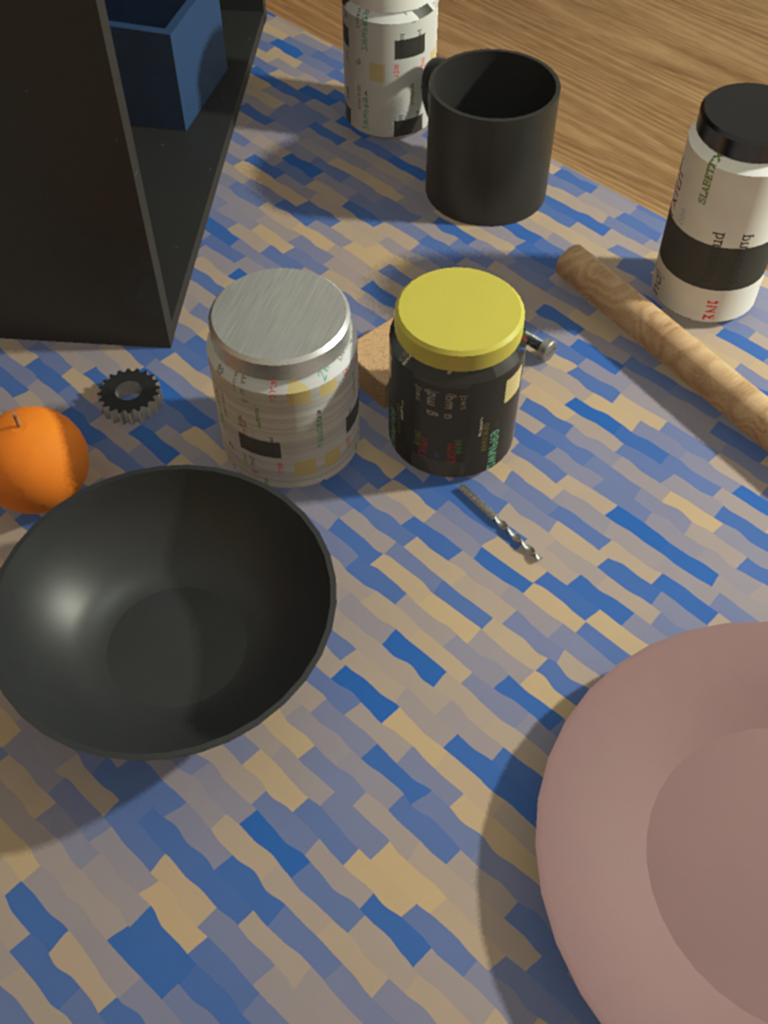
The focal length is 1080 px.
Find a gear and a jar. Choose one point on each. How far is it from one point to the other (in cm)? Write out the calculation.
Gear: at (132, 406), depth ≈ 65.9 cm
Jar: at (455, 371), depth ≈ 56.9 cm
Gap in the image plane ≈ 19.1 cm
Depth gap = 65.9 - 56.9 = 9.0 cm
Total distance = sqrt(gap in the image plane^2 + depth gap^2) = sqrt(19.1^2 + 9.0^2) = 21.1 cm
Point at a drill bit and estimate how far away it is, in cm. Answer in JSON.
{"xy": [498, 521], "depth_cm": 61.5}
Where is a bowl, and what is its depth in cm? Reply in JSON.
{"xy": [163, 612], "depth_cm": 57.7}
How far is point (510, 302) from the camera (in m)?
0.58
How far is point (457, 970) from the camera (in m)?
0.47
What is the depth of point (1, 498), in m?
0.59
